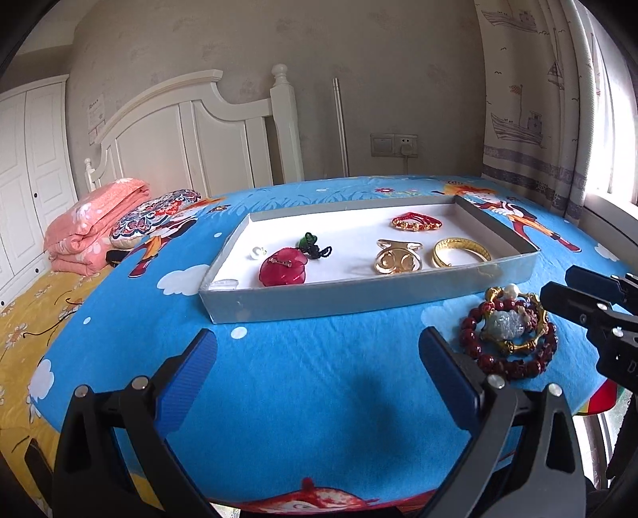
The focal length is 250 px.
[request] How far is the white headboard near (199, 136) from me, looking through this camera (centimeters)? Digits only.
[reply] 86.8
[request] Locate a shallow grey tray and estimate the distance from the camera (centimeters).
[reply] (359, 297), 16.9 centimeters
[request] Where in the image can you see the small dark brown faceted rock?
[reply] Not in frame
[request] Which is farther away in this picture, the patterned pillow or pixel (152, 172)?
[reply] pixel (152, 172)
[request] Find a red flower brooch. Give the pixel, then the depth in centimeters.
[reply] (282, 267), 20.0 centimeters
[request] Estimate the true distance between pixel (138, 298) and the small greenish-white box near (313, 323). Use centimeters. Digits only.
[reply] No small greenish-white box in view
